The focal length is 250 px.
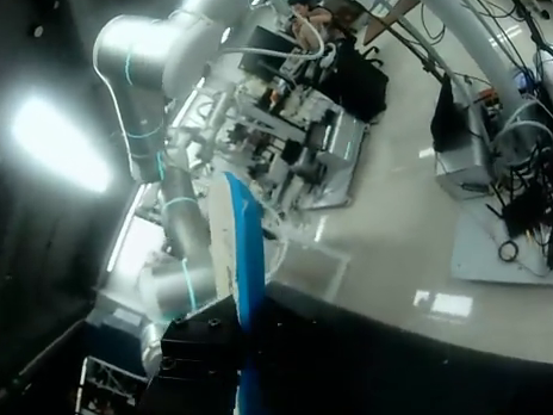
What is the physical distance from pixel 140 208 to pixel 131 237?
16.905ft

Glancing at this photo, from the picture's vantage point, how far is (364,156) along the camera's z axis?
6.385ft

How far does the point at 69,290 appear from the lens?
4.058 m

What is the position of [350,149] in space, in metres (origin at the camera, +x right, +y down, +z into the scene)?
(0.597, -0.453, 1.905)

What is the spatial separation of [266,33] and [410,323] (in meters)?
2.254

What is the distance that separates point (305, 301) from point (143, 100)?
1.684 feet

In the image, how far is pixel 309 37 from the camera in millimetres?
2503

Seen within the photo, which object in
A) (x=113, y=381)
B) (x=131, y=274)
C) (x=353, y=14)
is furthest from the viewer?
(x=131, y=274)

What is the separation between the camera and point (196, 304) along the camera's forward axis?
420 millimetres

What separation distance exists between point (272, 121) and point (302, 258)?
120.5cm

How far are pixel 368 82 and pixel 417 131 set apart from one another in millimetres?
771

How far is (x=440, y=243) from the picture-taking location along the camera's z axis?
97.5cm

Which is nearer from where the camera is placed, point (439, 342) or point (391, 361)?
point (439, 342)

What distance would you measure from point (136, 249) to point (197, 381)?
21.810 ft

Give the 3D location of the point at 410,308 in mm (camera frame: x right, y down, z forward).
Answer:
(629, 455, 977)

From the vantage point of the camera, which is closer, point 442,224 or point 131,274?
point 442,224

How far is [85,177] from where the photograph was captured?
8.997 feet

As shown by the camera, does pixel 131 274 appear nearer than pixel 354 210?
No

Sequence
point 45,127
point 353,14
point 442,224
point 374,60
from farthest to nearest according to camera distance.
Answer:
point 353,14 → point 374,60 → point 45,127 → point 442,224

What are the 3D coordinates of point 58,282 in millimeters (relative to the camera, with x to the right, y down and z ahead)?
(-4367, 1557, 3529)

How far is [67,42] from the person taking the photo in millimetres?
1541

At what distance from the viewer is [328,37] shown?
232.4cm

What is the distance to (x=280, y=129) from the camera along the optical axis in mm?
2113
